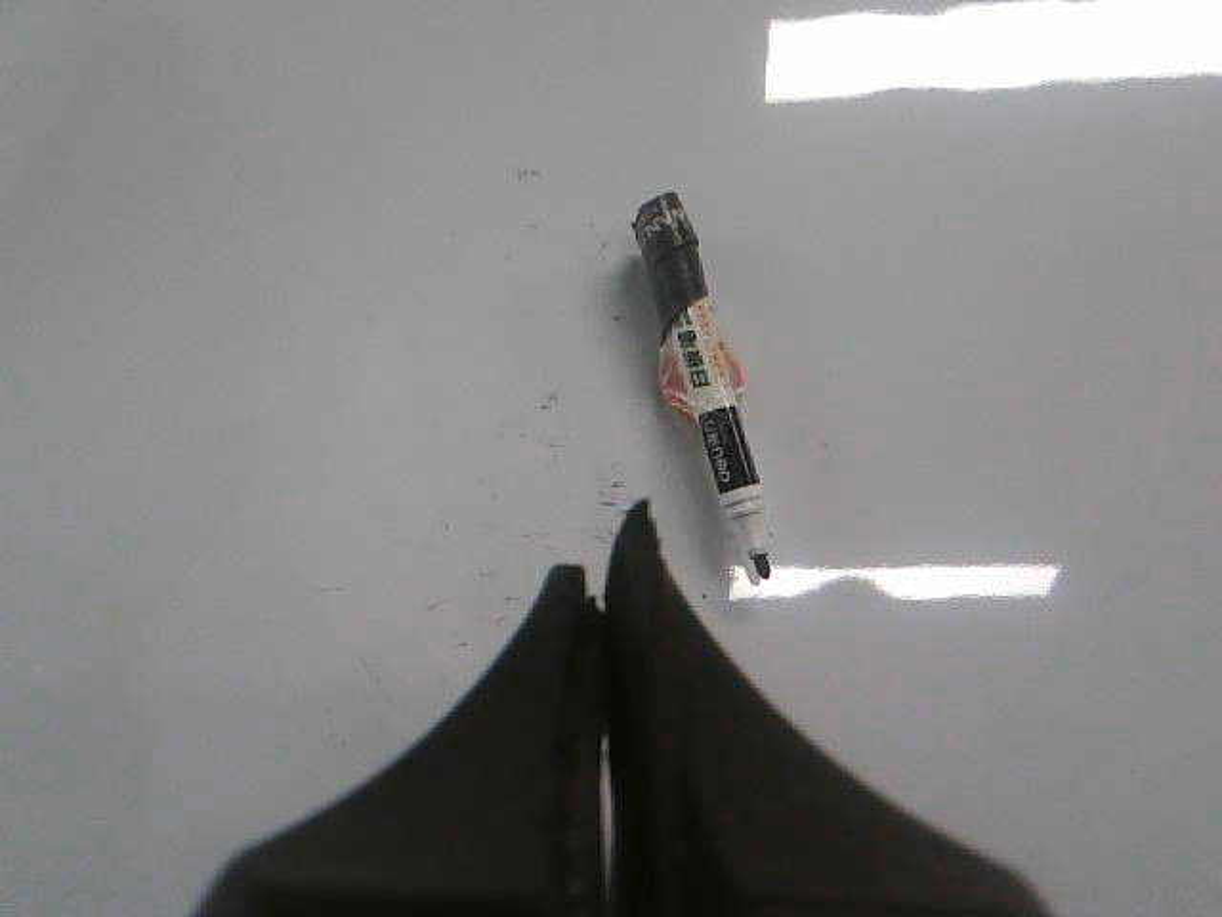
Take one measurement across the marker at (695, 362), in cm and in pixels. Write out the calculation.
Actual size ~ 13.6 cm
Endpoints: (643, 205), (767, 578)
Size in pixels = sqrt((767 - 643)**2 + (578 - 205)**2) = 393 px
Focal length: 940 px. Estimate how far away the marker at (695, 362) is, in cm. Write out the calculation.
Distance from the camera = focal length * actual size / size in pixels = 940 * 13.6 / 393 = 32.5 cm
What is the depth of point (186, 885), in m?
0.32
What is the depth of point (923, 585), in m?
0.33
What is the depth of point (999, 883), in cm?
5.8
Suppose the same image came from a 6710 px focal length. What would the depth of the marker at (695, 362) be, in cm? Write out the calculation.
Distance from the camera = focal length * actual size / size in pixels = 6710 * 13.6 / 393 = 232.2 cm
